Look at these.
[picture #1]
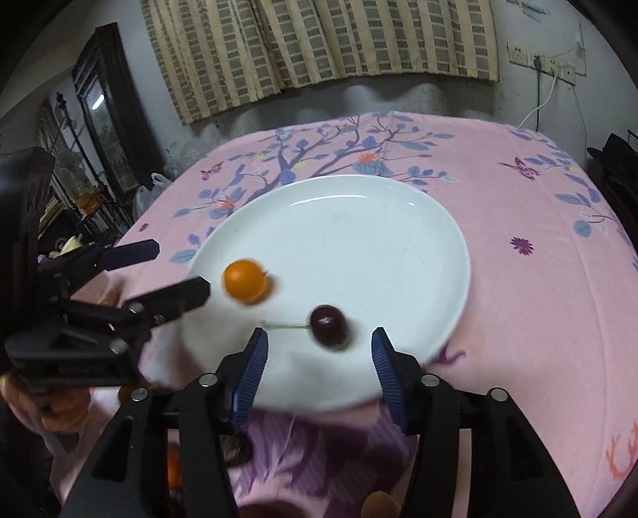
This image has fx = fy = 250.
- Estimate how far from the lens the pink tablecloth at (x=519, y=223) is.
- 20.0 cm
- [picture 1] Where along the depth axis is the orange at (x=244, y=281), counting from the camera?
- 19.3 cm
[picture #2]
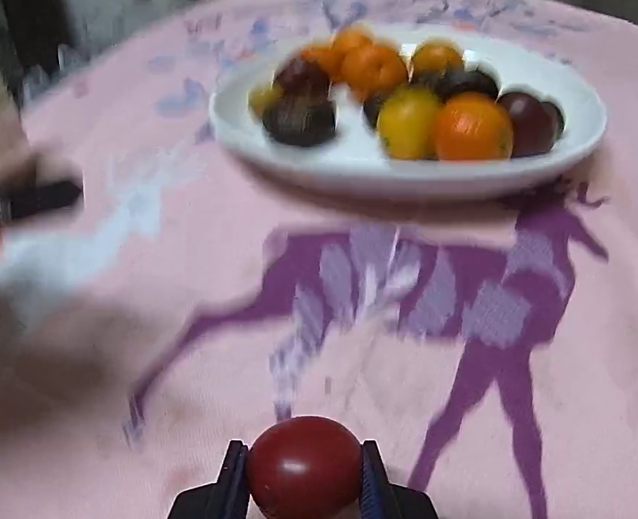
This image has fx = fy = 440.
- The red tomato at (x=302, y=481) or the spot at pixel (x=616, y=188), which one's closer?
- The red tomato at (x=302, y=481)
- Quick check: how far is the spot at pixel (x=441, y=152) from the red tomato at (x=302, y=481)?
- 15.8 cm
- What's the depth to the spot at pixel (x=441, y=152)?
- 19.9 cm
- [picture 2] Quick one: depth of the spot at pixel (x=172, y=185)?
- 26.6 cm
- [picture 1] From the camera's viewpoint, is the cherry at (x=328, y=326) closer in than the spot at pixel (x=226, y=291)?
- Yep
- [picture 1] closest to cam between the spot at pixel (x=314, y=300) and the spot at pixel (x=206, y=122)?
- The spot at pixel (x=314, y=300)
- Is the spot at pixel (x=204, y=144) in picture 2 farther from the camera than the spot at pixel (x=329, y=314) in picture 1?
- Yep
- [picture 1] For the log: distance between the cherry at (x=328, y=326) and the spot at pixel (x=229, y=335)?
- 9.5 cm
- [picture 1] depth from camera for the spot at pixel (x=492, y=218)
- 21.5 cm
